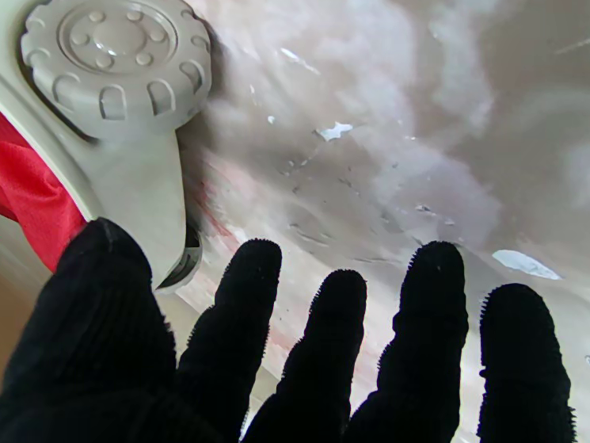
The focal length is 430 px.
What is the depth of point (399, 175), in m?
0.136
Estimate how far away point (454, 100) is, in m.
0.108
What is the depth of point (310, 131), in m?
0.150
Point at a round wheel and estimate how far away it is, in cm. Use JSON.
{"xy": [113, 40], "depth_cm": 13.4}
